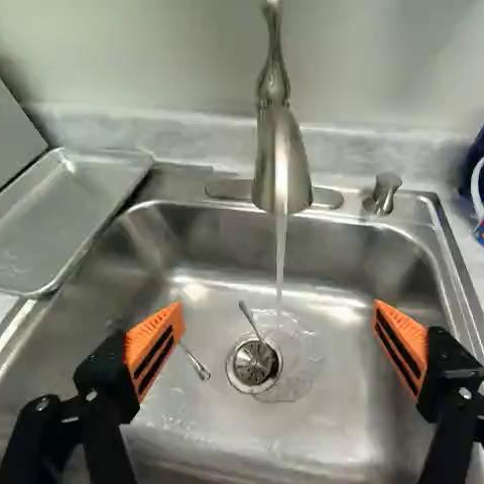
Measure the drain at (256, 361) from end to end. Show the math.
Physical size ~ 10.4 cm
Endpoints: (233, 385), (272, 346)
Apparent size = sqrt((272 - 233)**2 + (385 - 346)**2) = 55 px
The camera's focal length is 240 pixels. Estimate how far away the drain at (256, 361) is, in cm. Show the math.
Distance = focal length * physical size / apparent size = 240 * 10.4 / 55 = 45.4 cm
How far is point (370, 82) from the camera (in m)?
0.385
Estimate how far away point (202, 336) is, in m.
0.510
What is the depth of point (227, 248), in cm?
50.5
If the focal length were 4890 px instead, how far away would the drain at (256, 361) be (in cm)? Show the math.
Distance = focal length * physical size / apparent size = 4890 * 10.4 / 55 = 924.7 cm
